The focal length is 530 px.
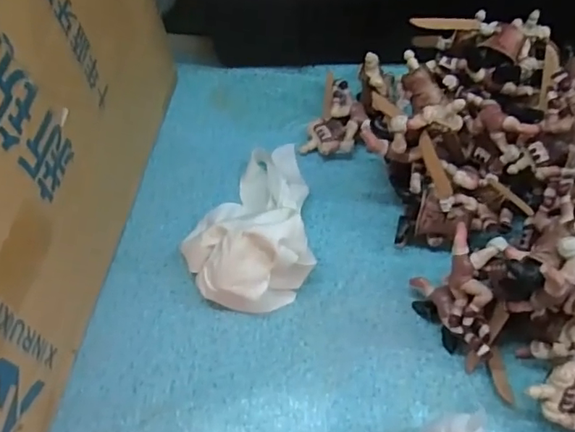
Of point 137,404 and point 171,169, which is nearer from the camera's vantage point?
point 137,404

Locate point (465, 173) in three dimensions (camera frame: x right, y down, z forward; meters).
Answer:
(0.115, -0.027, 0.345)

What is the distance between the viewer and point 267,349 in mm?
343

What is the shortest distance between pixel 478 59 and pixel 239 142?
19.1 cm

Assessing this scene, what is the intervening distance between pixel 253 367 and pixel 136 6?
25.9cm

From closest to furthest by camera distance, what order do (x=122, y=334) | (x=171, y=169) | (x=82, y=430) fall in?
(x=82, y=430) < (x=122, y=334) < (x=171, y=169)

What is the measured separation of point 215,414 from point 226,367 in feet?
0.095

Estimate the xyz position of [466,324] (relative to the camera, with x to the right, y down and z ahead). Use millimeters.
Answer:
(103, 62, 306)

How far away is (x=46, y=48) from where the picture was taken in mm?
269

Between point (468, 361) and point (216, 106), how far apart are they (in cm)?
28.2

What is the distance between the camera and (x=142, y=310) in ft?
1.193

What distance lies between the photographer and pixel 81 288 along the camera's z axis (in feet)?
1.135

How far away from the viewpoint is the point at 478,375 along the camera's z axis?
0.326 m

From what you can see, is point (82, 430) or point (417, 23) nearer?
point (82, 430)

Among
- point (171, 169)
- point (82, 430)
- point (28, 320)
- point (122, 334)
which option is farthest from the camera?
point (171, 169)

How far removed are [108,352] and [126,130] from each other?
154mm

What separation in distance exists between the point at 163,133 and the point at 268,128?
0.088 meters

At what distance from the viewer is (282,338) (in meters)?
0.346

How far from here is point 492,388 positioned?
32.0 centimetres

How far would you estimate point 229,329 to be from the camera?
353mm

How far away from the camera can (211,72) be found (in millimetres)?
475

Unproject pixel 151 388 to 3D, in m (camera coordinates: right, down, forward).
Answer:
(-0.085, 0.108, 0.332)

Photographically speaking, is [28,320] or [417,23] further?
[417,23]
